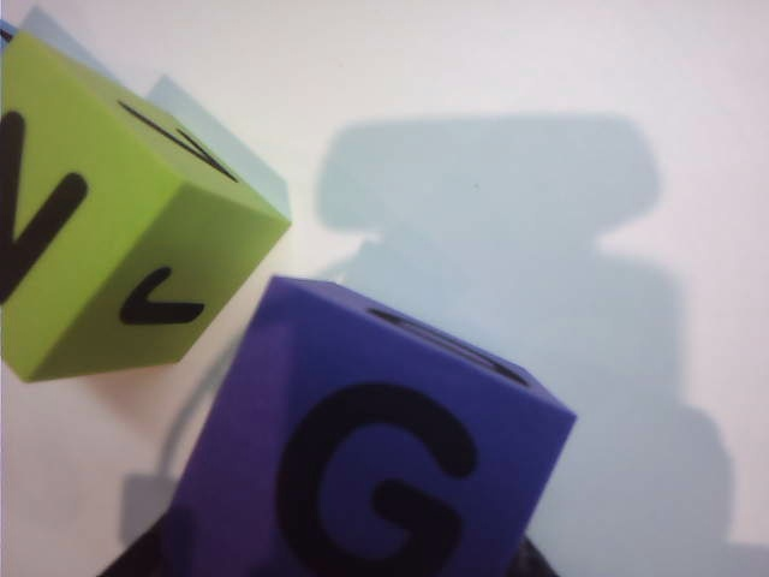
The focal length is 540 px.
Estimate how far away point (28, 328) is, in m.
0.10
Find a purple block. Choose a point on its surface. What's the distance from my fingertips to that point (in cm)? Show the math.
Where the fingertips would meet: at (340, 499), depth ≈ 9.6 cm
Purple block: at (373, 445), depth ≈ 8.1 cm
Ahead = object depth - fingertip depth = 8.1 - 9.6 = -1.5 cm
Right of the fingertips ≈ 0.6 cm
Down from the fingertips ≈ -1.4 cm
Distance = √(ahead² + right² + down²) = √((-1.5)² + 0.6² + (-1.4)²) = 2.1 cm
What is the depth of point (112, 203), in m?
0.10
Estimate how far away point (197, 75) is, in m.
0.15
